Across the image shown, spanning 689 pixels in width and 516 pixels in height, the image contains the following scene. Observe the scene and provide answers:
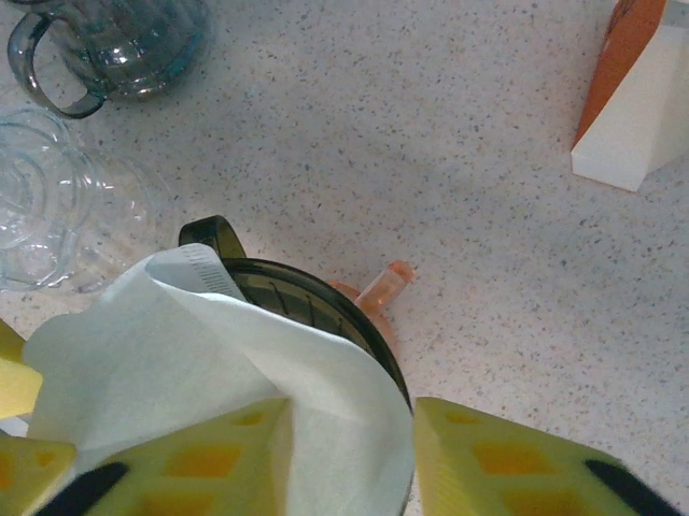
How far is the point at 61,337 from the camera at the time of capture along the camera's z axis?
0.114 meters

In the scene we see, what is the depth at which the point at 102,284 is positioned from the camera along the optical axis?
0.297 m

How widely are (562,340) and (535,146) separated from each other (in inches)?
5.34

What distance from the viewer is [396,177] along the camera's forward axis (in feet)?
0.977

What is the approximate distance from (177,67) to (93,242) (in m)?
0.138

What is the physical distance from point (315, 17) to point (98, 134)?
0.185m

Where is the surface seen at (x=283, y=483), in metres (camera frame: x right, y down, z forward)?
(-0.012, 0.042, 0.079)

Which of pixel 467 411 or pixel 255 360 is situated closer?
pixel 467 411

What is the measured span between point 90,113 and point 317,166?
15.8cm

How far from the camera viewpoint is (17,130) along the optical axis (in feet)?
0.680

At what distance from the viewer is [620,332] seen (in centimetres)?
27.9

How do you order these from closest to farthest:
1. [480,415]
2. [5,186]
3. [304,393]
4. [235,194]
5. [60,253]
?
[480,415], [304,393], [5,186], [60,253], [235,194]

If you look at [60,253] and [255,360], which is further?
[60,253]

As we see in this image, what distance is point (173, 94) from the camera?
0.312 metres

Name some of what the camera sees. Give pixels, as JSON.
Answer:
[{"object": "clear glass server", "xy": [54, 204]}, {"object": "tinted glass jug", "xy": [118, 38]}]

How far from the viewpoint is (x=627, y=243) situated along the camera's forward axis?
0.286 meters

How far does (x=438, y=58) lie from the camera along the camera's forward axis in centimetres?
30.7

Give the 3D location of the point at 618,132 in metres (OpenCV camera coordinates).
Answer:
(0.168, -0.080, 0.257)
